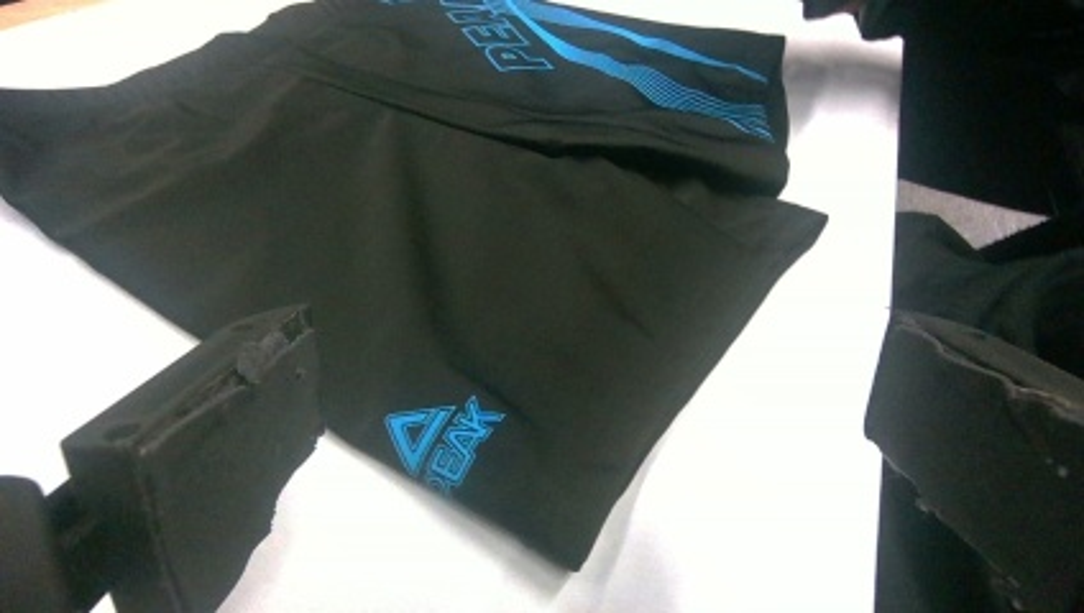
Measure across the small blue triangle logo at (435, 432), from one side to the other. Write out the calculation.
Physical size ~ 2.2 cm
Opposite edges: (409, 473), (453, 407)
Size in pixels = sqrt((453 - 409)**2 + (473 - 407)**2) = 79 px
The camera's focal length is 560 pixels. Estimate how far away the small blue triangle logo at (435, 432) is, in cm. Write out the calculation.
Distance from the camera = focal length * physical size / size in pixels = 560 * 2.2 / 79 = 15.6 cm
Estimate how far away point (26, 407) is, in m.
0.162
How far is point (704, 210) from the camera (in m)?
0.257
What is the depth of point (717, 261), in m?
0.234
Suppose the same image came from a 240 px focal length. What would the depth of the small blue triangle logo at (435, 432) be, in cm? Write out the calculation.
Distance from the camera = focal length * physical size / size in pixels = 240 * 2.2 / 79 = 6.7 cm
